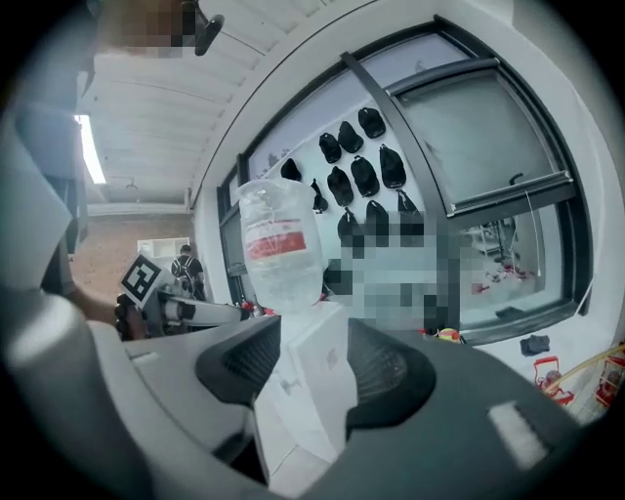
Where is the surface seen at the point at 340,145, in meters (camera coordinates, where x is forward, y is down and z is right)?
(0.902, -0.723, 0.171)

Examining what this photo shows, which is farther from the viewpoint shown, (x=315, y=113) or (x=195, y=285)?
(x=195, y=285)

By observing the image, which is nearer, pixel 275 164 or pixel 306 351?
pixel 306 351

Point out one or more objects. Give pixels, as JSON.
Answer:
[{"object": "dispenser", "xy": [302, 392]}]

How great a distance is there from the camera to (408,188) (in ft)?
2.301

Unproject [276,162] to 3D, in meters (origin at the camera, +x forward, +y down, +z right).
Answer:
(1.358, -0.877, -0.399)

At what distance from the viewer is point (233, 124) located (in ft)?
4.060

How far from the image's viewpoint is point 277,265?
427 mm

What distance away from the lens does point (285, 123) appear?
1253mm

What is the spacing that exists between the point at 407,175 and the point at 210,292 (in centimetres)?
288.2

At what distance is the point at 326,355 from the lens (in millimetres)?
386

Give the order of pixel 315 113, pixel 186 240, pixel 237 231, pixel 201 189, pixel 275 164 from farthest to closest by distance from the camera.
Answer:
pixel 186 240 → pixel 201 189 → pixel 237 231 → pixel 275 164 → pixel 315 113

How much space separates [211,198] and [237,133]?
132.8 cm

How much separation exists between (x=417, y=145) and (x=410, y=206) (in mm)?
328

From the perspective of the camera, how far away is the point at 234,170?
200.7 cm

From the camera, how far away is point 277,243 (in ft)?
1.403

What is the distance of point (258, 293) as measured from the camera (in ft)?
1.551

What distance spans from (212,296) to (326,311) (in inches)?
93.27
